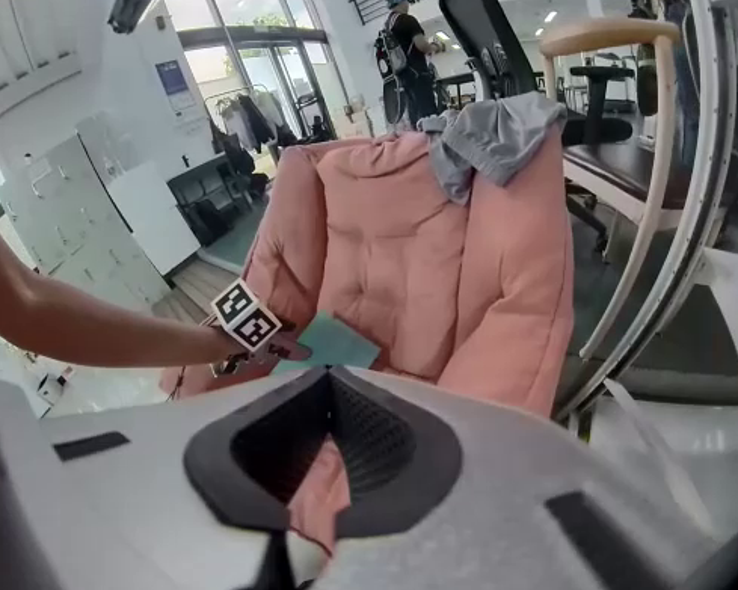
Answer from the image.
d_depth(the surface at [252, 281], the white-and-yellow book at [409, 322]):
not in the image
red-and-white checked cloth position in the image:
not visible
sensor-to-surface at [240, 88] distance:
2.205 m
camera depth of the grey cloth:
0.262 m
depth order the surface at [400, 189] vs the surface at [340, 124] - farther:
the surface at [340, 124]
